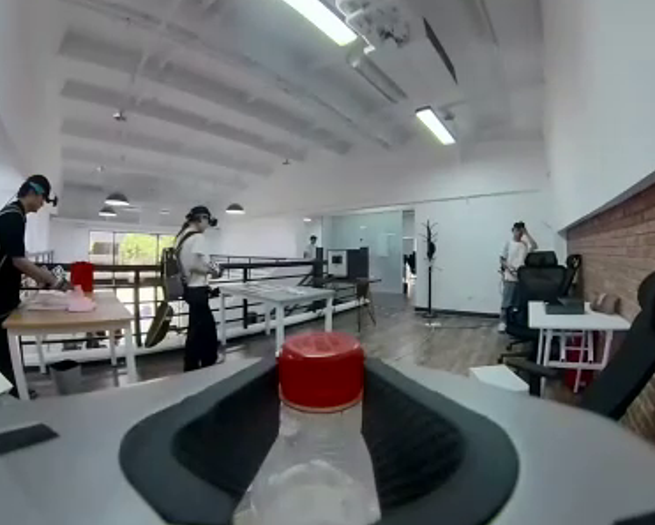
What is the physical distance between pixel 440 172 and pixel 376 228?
175.3 cm

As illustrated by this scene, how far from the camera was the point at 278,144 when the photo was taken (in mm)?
5285

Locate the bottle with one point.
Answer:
(315, 502)

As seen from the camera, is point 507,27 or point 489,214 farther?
point 489,214

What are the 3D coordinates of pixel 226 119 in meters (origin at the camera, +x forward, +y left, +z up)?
(4.296, 1.885, 2.629)

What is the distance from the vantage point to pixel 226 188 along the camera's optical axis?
5.828 metres

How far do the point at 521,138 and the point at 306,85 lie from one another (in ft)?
12.356

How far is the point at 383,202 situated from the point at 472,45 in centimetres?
359.5

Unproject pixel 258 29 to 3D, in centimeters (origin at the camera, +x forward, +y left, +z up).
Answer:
(207.6, 71.6, 239.2)

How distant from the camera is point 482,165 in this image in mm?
4205

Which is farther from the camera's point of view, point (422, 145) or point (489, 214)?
point (422, 145)

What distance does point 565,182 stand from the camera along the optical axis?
7.436 ft

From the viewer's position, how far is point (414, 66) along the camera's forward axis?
1.902 meters

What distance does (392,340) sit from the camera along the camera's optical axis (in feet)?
11.889

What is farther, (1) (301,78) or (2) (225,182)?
(2) (225,182)

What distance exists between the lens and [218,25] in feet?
6.377

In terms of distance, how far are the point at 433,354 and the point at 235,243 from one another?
4.558 meters

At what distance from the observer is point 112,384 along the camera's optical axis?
184.8cm
